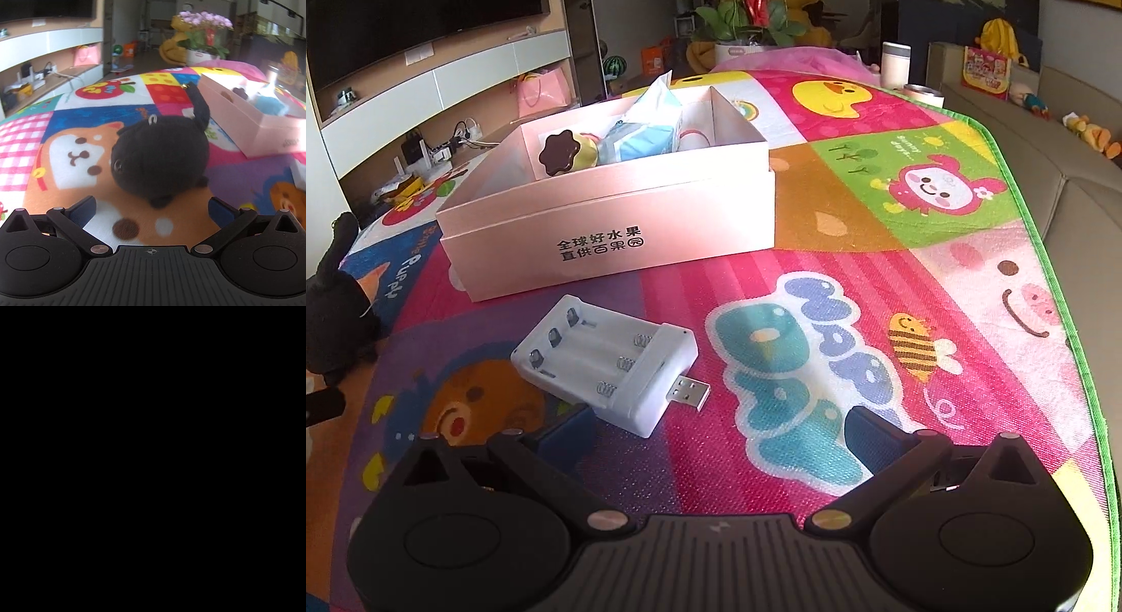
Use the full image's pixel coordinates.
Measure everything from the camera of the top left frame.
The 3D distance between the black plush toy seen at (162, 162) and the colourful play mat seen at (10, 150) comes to 22.2 cm.
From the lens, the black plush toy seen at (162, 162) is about 13.7 cm away.
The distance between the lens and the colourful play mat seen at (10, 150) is 19.4 cm.
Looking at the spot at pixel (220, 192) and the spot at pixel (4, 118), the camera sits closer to the spot at pixel (220, 192).
